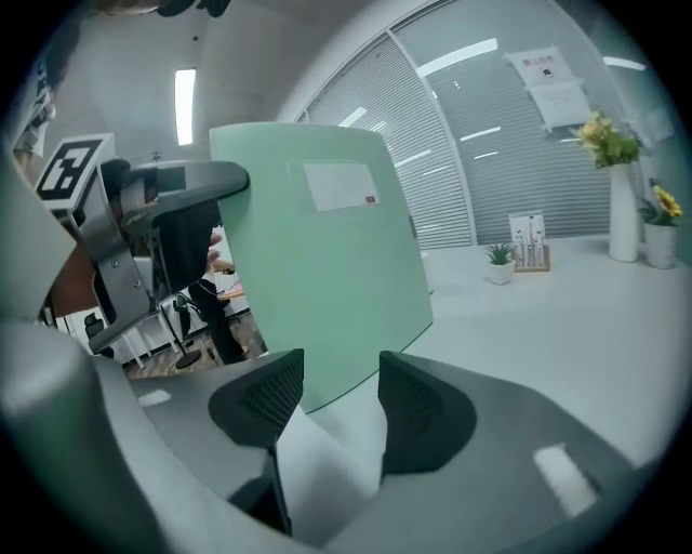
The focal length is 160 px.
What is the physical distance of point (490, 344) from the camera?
0.508ft

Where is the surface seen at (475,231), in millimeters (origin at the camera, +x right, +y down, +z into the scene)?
(705, -228, 724)

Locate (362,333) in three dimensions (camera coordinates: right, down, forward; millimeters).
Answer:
(21, 68, 176)

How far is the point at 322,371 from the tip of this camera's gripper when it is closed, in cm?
6.6

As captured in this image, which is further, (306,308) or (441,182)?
(441,182)

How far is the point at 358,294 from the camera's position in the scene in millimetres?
176

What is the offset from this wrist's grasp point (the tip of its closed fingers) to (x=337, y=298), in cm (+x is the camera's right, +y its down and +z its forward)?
(0.1, -2.8, 5.8)

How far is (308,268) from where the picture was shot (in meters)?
0.15

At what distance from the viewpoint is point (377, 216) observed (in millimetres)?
191

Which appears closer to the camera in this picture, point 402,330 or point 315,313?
point 315,313

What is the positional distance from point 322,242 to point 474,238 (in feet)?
3.11

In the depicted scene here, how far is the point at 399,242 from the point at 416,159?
0.95m

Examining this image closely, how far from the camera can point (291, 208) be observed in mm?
143

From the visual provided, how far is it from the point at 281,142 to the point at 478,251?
71.4 centimetres

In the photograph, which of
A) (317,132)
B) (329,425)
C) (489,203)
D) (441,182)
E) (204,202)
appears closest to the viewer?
(204,202)

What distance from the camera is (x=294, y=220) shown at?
14.5 cm

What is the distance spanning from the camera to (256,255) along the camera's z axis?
0.428 ft

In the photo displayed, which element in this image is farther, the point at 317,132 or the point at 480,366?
the point at 317,132

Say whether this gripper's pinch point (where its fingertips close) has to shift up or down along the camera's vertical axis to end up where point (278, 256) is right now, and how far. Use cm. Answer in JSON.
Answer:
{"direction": "up", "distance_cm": 6.8}

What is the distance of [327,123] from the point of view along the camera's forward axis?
113.6 cm

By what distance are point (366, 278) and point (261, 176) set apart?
0.15 meters

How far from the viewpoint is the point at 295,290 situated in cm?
14.5

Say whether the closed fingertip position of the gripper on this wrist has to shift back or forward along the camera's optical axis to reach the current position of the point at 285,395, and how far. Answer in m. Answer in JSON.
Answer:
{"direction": "back", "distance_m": 0.031}

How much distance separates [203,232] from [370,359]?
22.4 centimetres

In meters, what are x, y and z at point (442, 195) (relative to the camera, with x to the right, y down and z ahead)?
(0.561, -0.444, 0.793)

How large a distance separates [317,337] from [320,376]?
0.141ft

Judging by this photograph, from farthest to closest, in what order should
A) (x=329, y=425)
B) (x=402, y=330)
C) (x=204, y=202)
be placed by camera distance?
1. (x=402, y=330)
2. (x=329, y=425)
3. (x=204, y=202)
